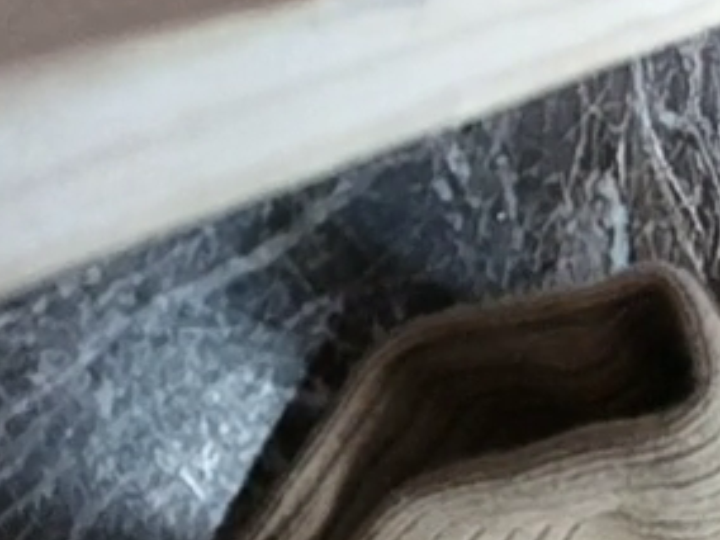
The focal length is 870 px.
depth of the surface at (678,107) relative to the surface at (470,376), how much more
3.6 cm.
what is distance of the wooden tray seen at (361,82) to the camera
3.3 cm.
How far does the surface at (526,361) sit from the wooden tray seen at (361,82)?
7.0 cm.
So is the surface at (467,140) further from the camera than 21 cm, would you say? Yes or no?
No.
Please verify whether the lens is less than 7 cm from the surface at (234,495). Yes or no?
No.
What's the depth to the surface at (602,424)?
9.3 cm.
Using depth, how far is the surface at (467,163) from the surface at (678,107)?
4.9 cm.
